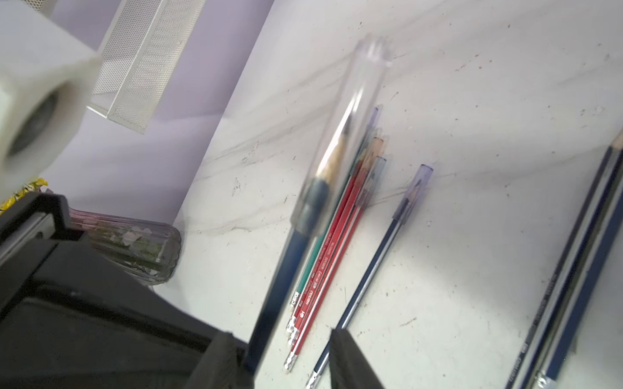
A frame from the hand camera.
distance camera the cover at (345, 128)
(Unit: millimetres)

Somewhere near 73 millimetres.

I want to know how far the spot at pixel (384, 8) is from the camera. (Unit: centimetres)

Maybe 34.5 centimetres.

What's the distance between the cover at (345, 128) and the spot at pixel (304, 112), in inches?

I'd say 12.9 inches.

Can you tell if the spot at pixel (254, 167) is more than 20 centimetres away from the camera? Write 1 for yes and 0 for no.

1

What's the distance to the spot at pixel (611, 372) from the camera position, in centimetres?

That's 15.7 centimetres.

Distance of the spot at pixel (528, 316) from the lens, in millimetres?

About 181 millimetres.

